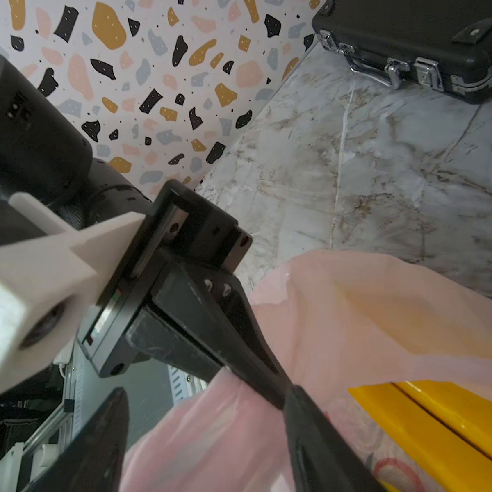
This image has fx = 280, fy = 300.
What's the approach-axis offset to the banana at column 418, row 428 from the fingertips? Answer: 0.070 metres
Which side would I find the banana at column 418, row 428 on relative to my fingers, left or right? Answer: Right
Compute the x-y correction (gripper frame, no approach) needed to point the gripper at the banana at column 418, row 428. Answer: 0.163 metres to the right, 0.126 metres down
